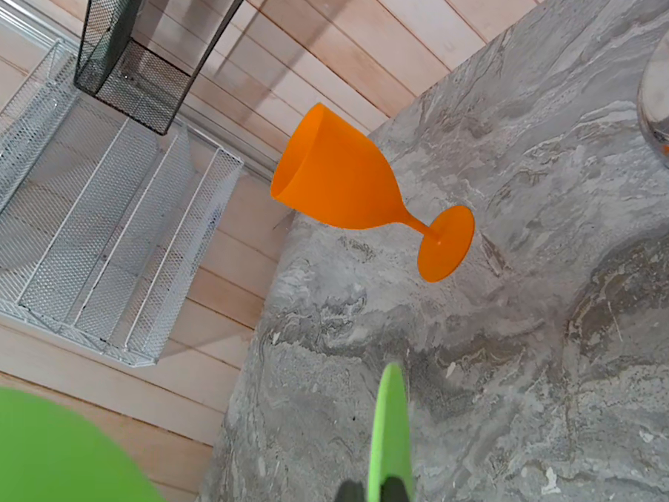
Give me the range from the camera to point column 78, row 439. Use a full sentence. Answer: In this image, the depth of point column 78, row 439 is roughly 12.3 cm.
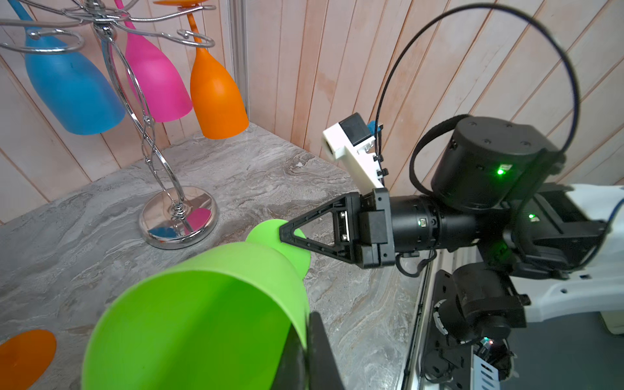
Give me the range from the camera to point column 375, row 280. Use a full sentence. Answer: In this image, the depth of point column 375, row 280 is roughly 43.9 cm.
